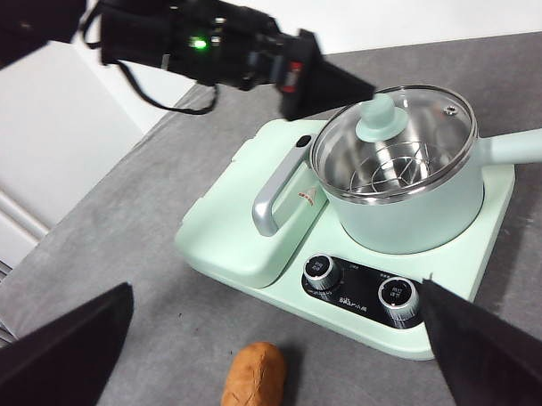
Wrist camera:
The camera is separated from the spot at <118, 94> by 60 inches.
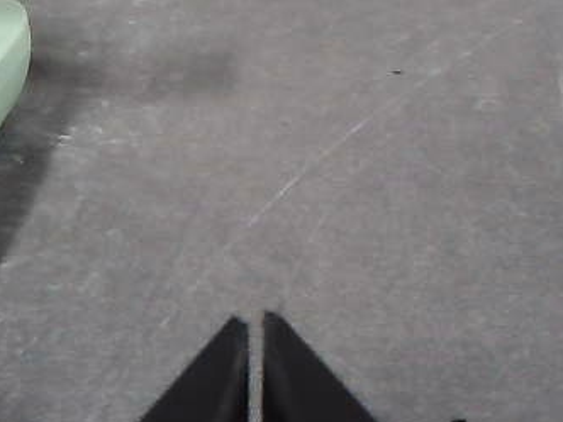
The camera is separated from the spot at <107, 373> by 10 inches.
